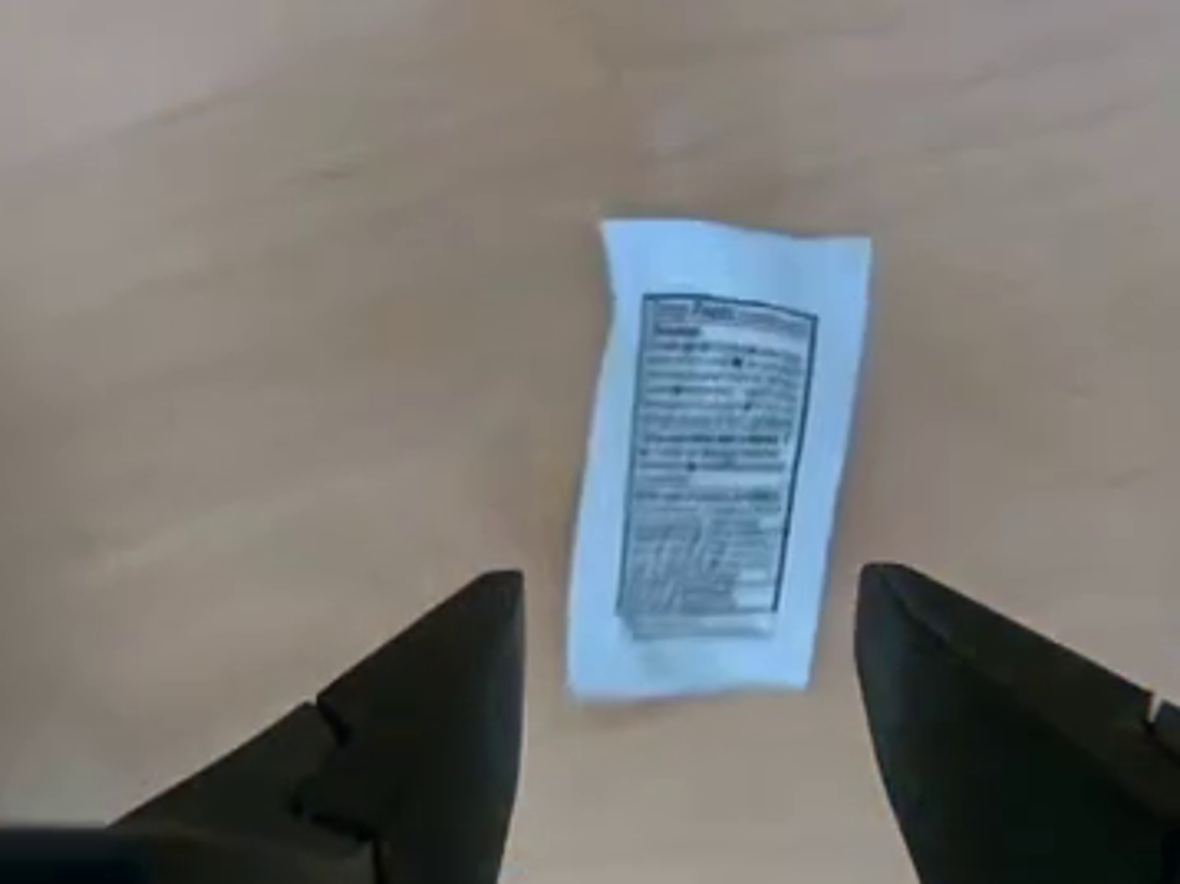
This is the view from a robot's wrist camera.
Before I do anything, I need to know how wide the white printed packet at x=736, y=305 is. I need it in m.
0.032 m.
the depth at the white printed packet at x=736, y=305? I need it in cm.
12.8 cm.
